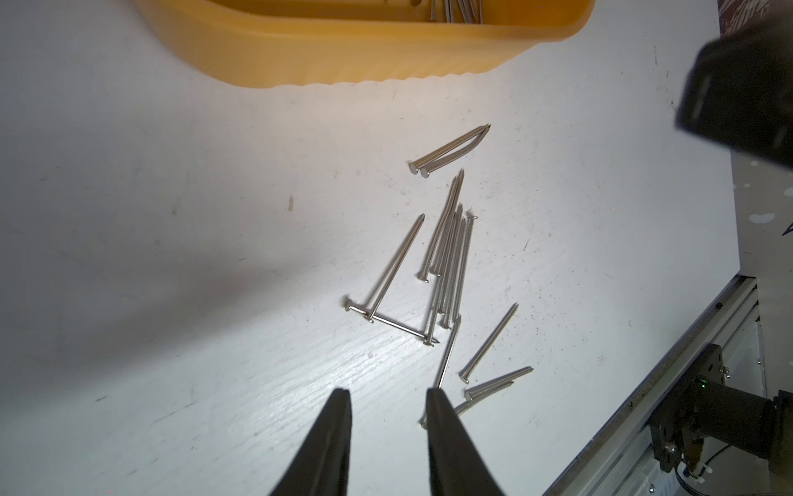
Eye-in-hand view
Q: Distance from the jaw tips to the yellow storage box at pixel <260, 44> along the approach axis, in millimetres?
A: 45 mm
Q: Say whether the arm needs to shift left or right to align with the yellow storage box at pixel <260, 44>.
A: Left
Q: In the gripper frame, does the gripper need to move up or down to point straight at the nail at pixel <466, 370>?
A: Down
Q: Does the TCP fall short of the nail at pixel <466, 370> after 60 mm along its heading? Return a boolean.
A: True
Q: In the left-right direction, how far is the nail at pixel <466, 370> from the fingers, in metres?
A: 0.054 m right
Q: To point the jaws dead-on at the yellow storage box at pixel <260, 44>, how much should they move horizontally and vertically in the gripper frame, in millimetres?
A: 43 mm left / 101 mm up
